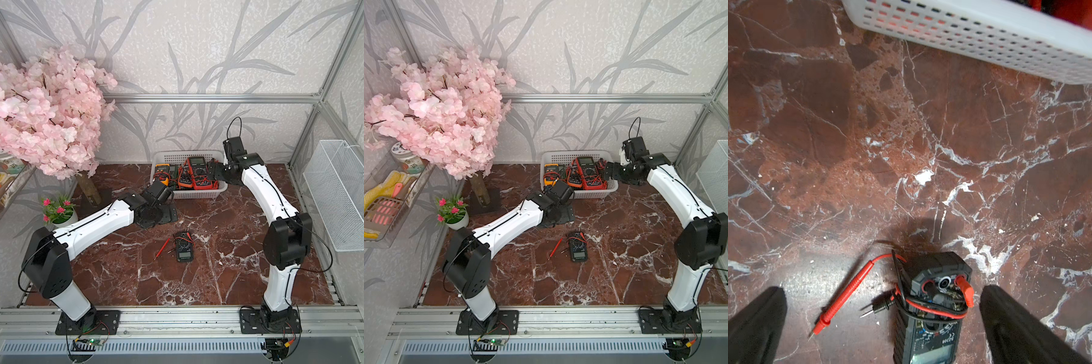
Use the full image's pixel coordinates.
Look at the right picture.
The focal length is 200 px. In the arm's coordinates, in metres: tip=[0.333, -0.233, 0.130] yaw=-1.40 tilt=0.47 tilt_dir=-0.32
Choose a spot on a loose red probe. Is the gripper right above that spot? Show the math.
Loose red probe: at (844, 299)
Where the gripper would land: (856, 226)
Error right in the picture ≈ -0.013 m
Error up in the picture ≈ -0.065 m
Picture right, in the arm's axes = (cos(yaw), sin(yaw)) = (cos(-1.40), sin(-1.40)) = (0.170, -0.985)
Picture up, in the arm's axes = (-sin(yaw), cos(yaw)) = (0.985, 0.170)
Move = error right × picture right + error up × picture up = -0.013 × (0.170, -0.985) + (-0.065) × (0.985, 0.170) = (-0.066, 0.002) m
Target = tip + move = (0.333, -0.233) + (-0.066, 0.002) = (0.267, -0.231) m
Length of the move = √((-0.066)² + 0.002²) = 0.066 m
Lined up (within 0.02 m)? 0.066 ≥ 0.02, so no
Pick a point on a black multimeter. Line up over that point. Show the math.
Black multimeter: at (933, 312)
Where the gripper would land: (856, 226)
Error right in the picture ≈ 0.058 m
Error up in the picture ≈ -0.058 m
Picture right, in the arm's axes = (cos(yaw), sin(yaw)) = (cos(-1.40), sin(-1.40)) = (0.170, -0.985)
Picture up, in the arm's axes = (-sin(yaw), cos(yaw)) = (0.985, 0.170)
Move = error right × picture right + error up × picture up = 0.058 × (0.170, -0.985) + (-0.058) × (0.985, 0.170) = (-0.047, -0.067) m
Target = tip + move = (0.333, -0.233) + (-0.047, -0.067) = (0.286, -0.300) m
Length of the move = √((-0.047)² + (-0.067)²) = 0.082 m
Lined up before moving (within 0.02 m)? 0.082 ≥ 0.02, so no
